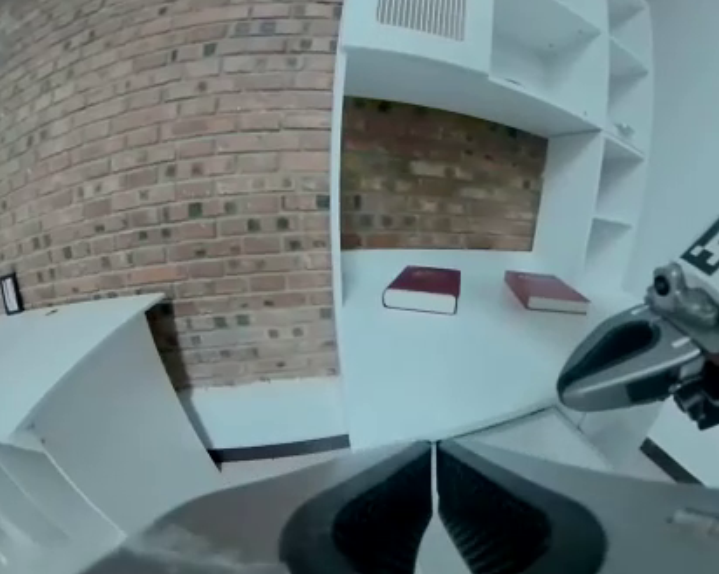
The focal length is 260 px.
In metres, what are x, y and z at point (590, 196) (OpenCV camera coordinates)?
(0.638, -0.280, 0.549)

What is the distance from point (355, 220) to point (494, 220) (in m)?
0.493

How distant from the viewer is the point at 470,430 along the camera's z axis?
0.237 metres

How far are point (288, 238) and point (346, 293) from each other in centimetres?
28.9

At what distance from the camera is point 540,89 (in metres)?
0.635

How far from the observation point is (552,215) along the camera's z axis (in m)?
0.706

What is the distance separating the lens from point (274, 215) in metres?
0.772

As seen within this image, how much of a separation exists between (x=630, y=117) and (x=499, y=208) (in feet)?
1.952

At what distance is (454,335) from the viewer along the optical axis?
42.8 cm

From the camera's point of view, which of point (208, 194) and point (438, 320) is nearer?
point (438, 320)

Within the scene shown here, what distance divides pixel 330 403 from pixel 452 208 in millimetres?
839

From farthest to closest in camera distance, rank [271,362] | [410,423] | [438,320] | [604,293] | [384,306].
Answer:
[271,362], [604,293], [384,306], [438,320], [410,423]

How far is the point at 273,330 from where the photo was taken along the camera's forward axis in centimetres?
88.4

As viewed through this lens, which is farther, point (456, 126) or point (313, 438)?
point (313, 438)

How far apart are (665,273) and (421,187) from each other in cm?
73.7

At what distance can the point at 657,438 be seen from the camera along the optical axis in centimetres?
55.8

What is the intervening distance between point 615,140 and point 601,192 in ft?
0.852

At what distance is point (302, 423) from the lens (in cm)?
97.4

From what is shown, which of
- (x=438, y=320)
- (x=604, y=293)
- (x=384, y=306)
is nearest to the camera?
(x=438, y=320)

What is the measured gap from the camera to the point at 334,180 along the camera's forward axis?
19.01 inches

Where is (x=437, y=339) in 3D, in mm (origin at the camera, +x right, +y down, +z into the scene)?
(129, 89, 421)

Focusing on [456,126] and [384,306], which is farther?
[456,126]

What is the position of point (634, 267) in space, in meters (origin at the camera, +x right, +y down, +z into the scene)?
(0.948, -0.091, 0.610)
